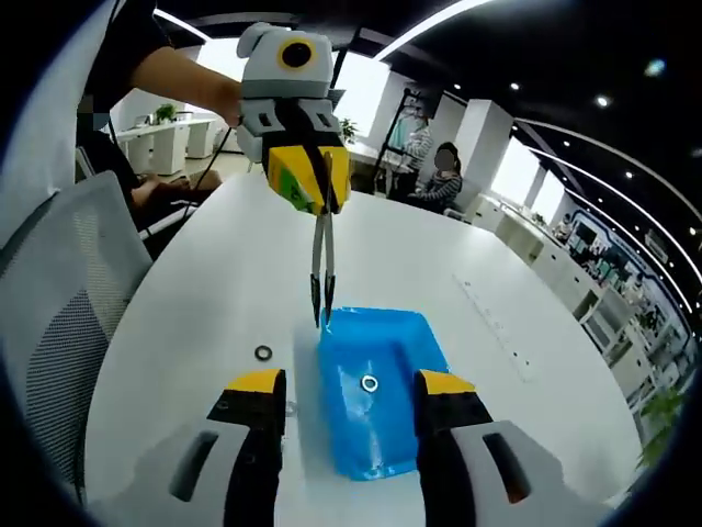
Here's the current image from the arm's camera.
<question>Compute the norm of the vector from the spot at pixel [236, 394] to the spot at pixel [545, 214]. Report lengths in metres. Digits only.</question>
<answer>6.695</answer>
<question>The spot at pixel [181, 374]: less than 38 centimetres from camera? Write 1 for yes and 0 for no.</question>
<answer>1</answer>
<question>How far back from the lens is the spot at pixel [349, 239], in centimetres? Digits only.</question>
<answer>47.4</answer>
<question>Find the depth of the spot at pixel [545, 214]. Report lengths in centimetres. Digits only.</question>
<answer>428.9</answer>
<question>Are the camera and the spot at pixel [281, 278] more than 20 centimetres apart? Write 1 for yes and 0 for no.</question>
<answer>1</answer>
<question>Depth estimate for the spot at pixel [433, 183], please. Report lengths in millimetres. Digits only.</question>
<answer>2034</answer>
